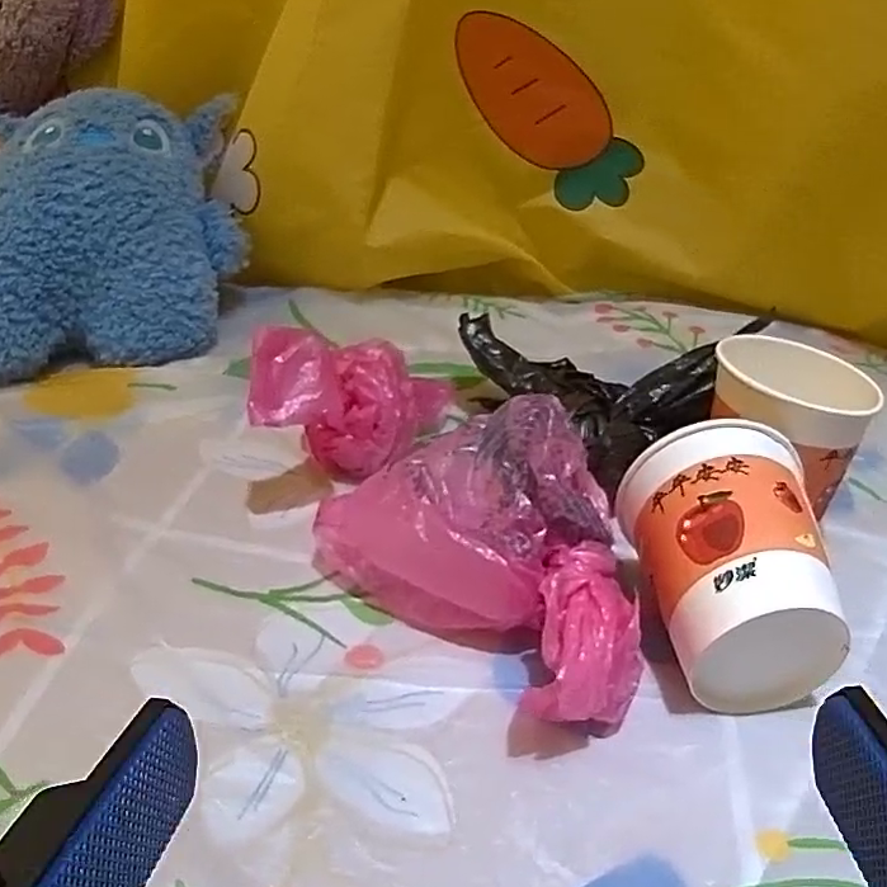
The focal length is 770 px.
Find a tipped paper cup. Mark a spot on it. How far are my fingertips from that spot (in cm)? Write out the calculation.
Where the fingertips would meet: at (502, 694), depth ≈ 13.1 cm
Tipped paper cup: at (735, 574), depth ≈ 21.9 cm
Forward = object depth - fingertip depth = 21.9 - 13.1 = 8.8 cm
Right of the fingertips ≈ 6.8 cm
Down from the fingertips ≈ -1.1 cm
Straight-line distance = sqrt(forward^2 + right^2 + down^2) = sqrt(8.8^2 + 6.8^2 + (-1.1)^2) = 11.2 cm
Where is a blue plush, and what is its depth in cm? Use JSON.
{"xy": [84, 244], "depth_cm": 35.8}
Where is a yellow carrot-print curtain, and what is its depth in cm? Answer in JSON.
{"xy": [767, 3], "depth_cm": 39.3}
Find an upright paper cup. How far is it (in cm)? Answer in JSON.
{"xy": [792, 415], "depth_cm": 26.5}
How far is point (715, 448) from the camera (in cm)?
25.3
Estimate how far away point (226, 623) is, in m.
0.241
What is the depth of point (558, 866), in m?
0.182
